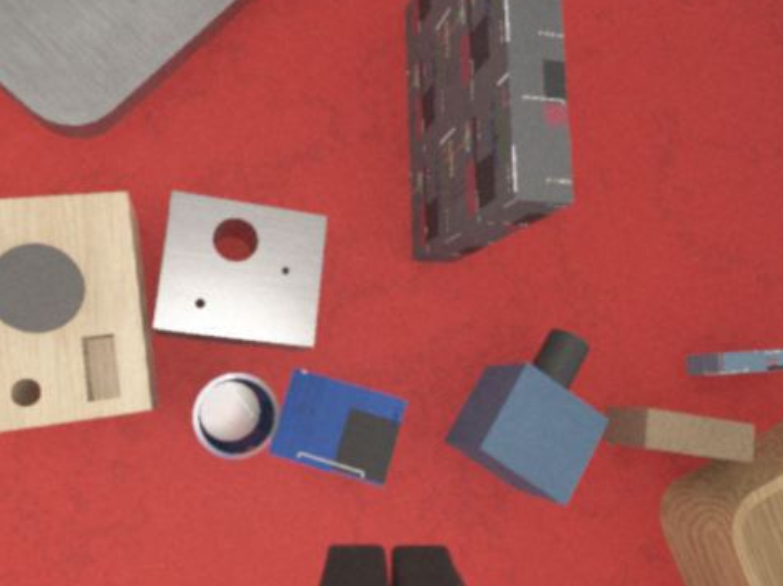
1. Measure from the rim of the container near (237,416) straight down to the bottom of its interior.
7.1 cm
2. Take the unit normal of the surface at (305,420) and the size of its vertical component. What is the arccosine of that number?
19°
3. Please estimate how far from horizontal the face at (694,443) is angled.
0°
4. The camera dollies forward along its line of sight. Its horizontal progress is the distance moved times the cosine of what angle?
70°
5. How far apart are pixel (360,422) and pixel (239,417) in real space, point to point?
7.3 cm
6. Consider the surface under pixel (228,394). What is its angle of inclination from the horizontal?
1°
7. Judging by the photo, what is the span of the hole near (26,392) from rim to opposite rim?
1.4 cm
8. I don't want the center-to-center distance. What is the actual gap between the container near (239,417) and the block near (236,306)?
2.0 cm
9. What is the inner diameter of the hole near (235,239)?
2.5 cm
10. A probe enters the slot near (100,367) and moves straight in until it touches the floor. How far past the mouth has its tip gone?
1.8 cm
